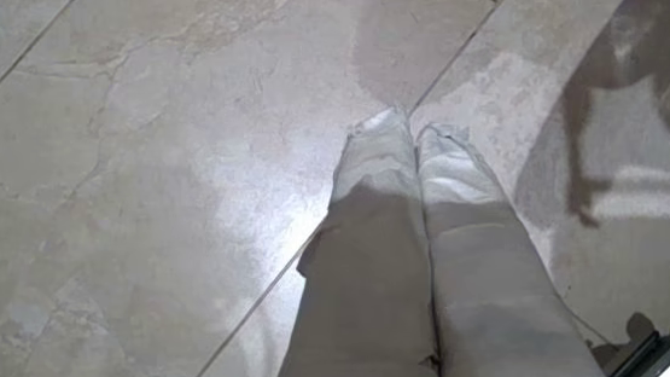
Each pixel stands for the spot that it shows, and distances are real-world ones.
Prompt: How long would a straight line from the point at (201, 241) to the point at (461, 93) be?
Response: 30.0 centimetres

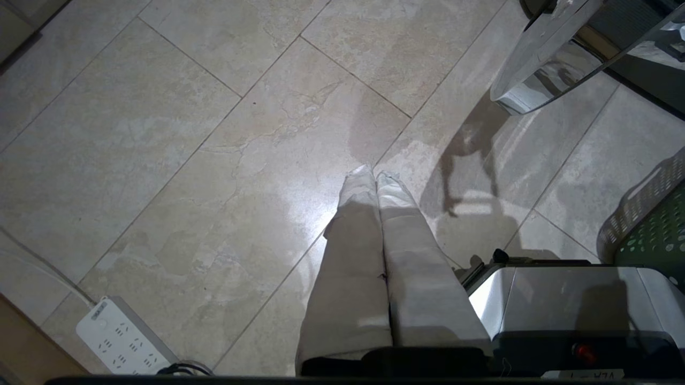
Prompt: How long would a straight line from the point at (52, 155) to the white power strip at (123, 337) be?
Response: 46.3 centimetres

